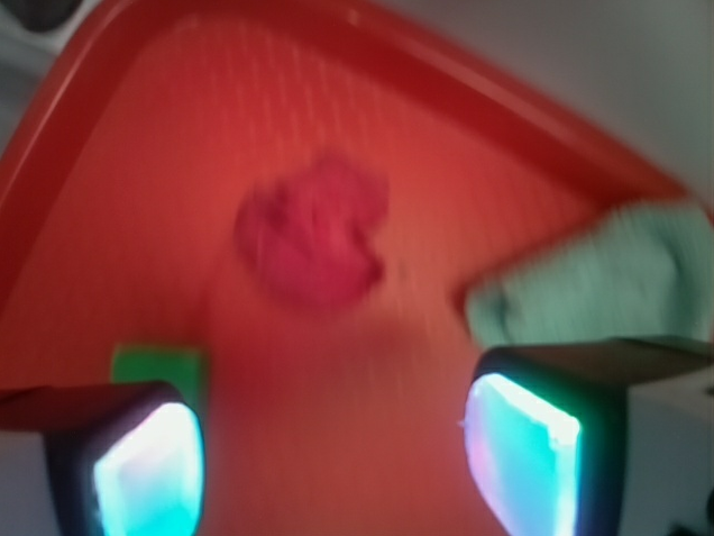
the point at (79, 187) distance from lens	0.121 meters
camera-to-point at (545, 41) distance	0.136 meters
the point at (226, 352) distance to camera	0.121 meters
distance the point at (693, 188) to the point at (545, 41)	0.080 meters
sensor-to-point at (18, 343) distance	0.115 meters
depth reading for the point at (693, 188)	0.135 meters
